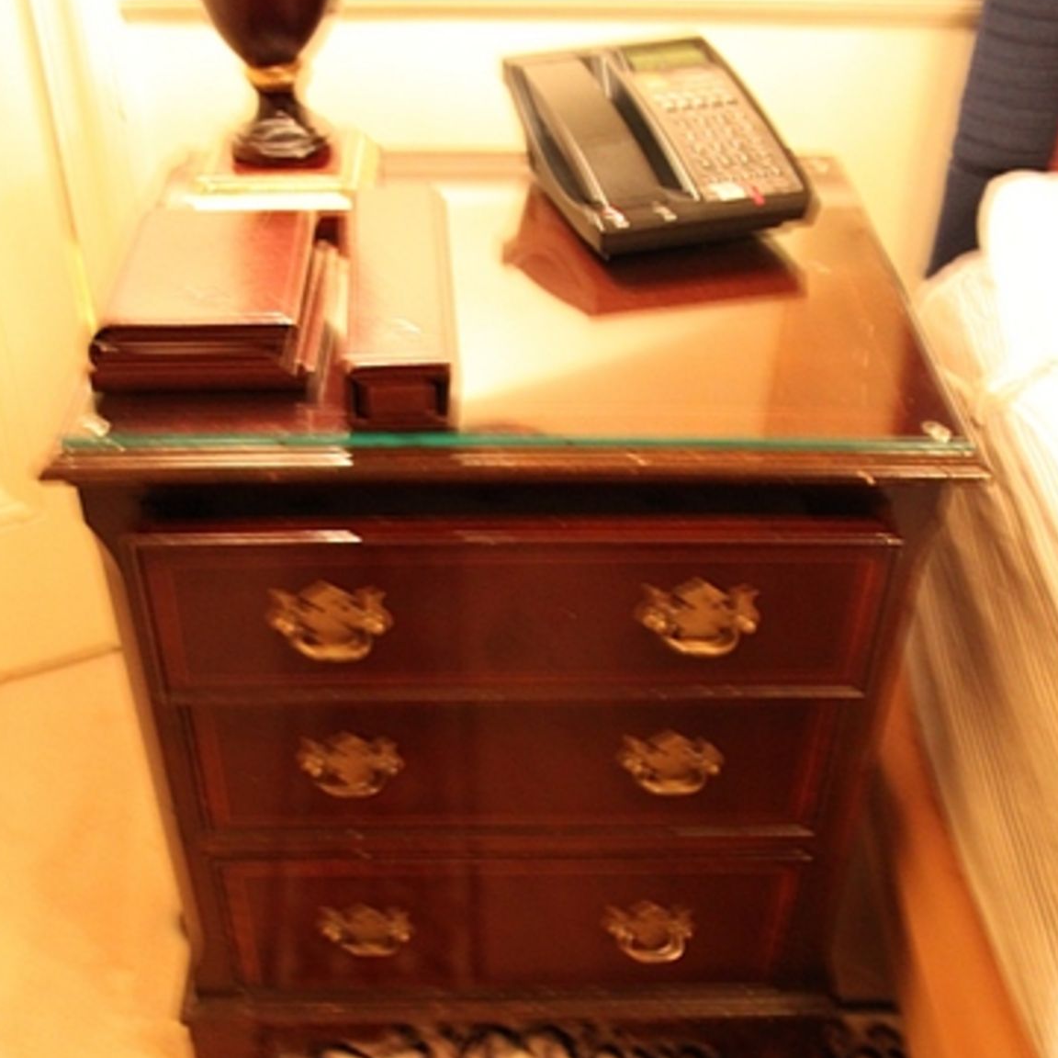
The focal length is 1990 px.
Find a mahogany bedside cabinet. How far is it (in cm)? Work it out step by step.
Pixel: (534, 642)
Opposite edges: (188, 1023), (893, 282)
Size in pixels = √((893 − 188)² + (1023 − 282)²) = 1023 px
Actual size ≈ 68.2 cm
Depth = focal length × actual size / size in pixels = 1990 × 68.2 / 1023 = 132.7 cm
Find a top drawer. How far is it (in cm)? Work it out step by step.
Pixel: (512, 610)
Opposite edges: (153, 615), (877, 610)
Size in pixels = √((877 − 153)² + (615 − 610)²) = 724 px
Actual size ≈ 46.8 cm
Depth = focal length × actual size / size in pixels = 1990 × 46.8 / 724 = 128.6 cm
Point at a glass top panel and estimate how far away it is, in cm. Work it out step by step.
Pixel: (627, 351)
Opposite edges: (84, 407), (909, 322)
Size in pixels = √((909 − 84)² + (407 − 322)²) = 829 px
Actual size ≈ 54.1 cm
Depth = focal length × actual size / size in pixels = 1990 × 54.1 / 829 = 129.9 cm
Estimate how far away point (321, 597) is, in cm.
127.5
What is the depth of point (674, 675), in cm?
132.2
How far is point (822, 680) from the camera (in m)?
1.327
